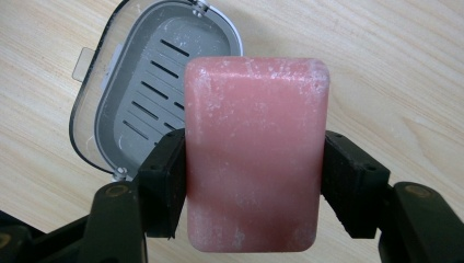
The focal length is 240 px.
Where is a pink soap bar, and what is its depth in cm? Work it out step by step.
Position in the image: (256, 98)
Opposite edges: (187, 154), (322, 154)
Span in the image = 322 - 187 = 135 px
True span ≈ 4.8 cm
Distance from the camera = focal length × true span / span in the image = 240 × 4.8 / 135 = 8.5 cm
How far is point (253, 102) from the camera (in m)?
0.08
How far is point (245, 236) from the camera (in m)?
0.09
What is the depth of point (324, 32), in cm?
18.6
